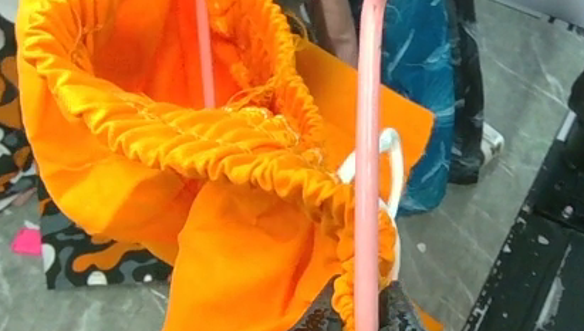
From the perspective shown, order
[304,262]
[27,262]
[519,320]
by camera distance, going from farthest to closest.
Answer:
[27,262], [519,320], [304,262]

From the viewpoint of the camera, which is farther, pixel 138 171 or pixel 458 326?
pixel 458 326

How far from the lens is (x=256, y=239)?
6.63 inches

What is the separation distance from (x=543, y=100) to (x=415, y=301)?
0.332m

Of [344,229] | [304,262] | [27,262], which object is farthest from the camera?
[27,262]

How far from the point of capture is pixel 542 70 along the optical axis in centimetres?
77.1

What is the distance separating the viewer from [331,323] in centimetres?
10.7

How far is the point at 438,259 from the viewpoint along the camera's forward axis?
1.981 feet

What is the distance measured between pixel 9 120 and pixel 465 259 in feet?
1.533

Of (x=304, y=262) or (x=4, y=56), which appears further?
(x=4, y=56)

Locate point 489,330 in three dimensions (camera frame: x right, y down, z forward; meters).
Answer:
(0.186, 0.156, 0.550)

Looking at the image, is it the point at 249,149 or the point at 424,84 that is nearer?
the point at 249,149

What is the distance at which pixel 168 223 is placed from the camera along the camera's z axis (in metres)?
0.178

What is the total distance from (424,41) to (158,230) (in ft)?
1.393

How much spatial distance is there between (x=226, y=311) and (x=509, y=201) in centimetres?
53.6

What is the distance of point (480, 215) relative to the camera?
63.4cm

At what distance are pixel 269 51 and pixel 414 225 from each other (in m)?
0.458

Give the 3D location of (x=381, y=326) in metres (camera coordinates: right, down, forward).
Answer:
(0.016, 0.028, 0.106)

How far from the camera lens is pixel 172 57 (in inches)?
8.02

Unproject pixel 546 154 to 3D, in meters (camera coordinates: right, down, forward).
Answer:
(0.296, -0.015, 0.682)

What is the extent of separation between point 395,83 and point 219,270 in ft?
1.428

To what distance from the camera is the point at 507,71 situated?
2.528 ft

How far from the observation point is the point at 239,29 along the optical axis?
0.215 m
